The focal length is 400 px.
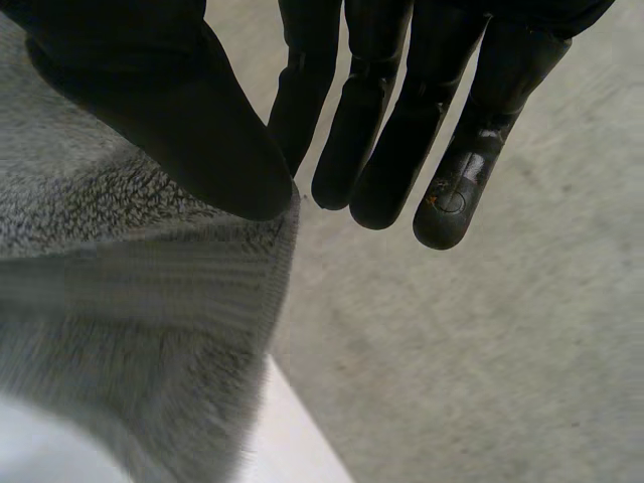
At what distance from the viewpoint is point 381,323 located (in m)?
0.711

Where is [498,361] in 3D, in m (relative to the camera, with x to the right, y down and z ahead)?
(0.301, 0.206, 0.658)

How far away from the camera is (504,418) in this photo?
65.8cm

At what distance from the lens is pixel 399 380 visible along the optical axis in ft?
2.312

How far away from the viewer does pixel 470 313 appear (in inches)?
26.34

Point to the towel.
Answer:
(132, 303)

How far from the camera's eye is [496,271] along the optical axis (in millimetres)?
655

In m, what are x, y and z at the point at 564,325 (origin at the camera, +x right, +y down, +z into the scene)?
(0.393, 0.140, 0.629)

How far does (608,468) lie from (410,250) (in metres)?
0.457

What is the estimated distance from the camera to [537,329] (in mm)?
640

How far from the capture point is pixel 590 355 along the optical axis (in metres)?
0.620

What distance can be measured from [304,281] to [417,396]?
0.943 feet

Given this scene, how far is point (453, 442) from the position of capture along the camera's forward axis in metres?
0.682

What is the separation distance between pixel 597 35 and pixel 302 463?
0.821 m

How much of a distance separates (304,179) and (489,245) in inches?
13.54
